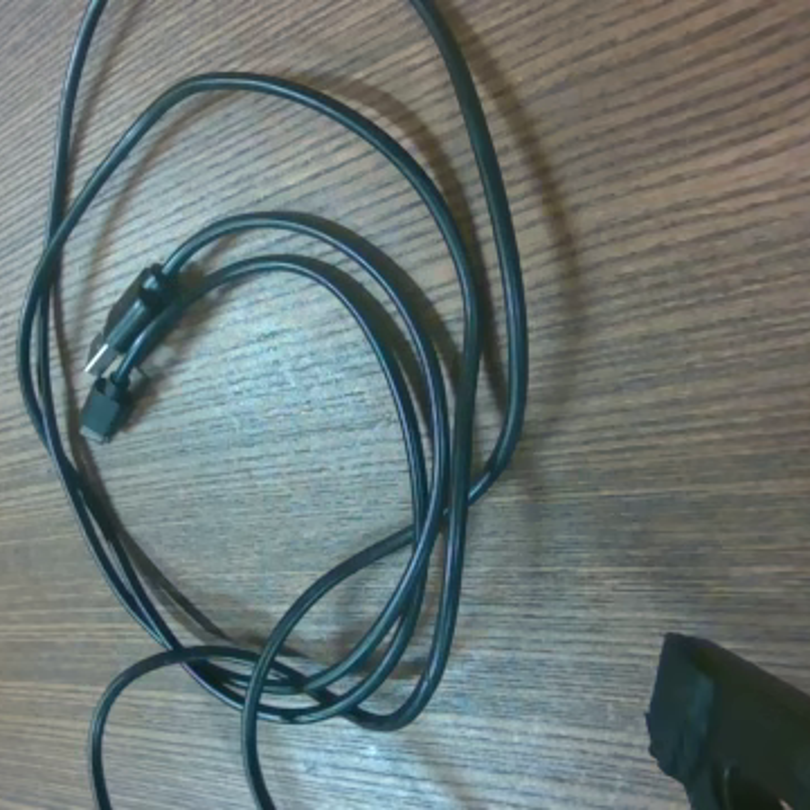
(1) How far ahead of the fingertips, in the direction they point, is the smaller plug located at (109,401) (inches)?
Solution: The smaller plug located at (109,401): 4.0 in.
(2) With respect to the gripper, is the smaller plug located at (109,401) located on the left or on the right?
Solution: Easy: left.
